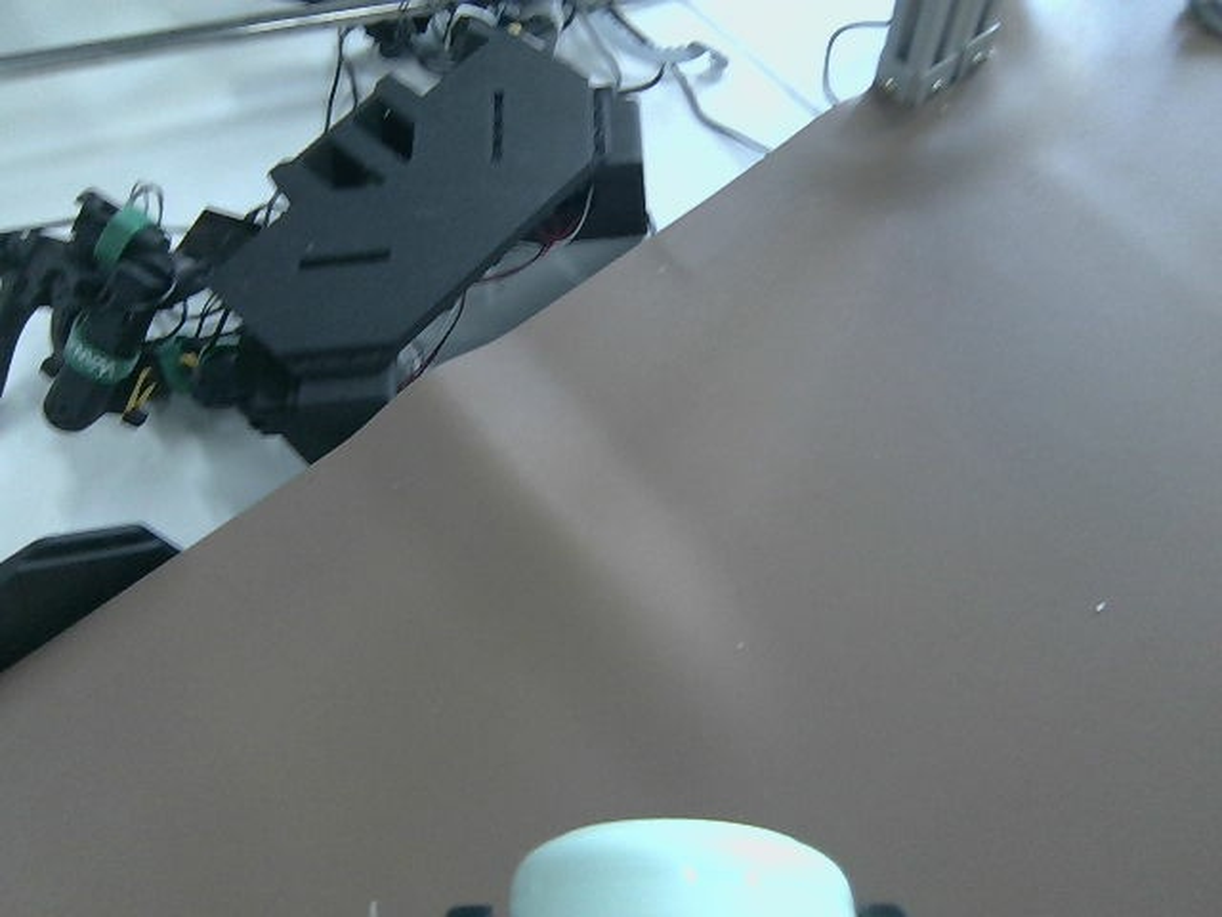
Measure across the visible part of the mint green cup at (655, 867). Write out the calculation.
True span ≈ 5.4 cm
Edge pixels: (518, 867), (841, 867)
Span in pixels = 841 - 518 = 323 px
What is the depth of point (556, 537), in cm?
43.8
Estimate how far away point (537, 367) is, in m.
0.48
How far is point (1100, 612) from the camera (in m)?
0.40
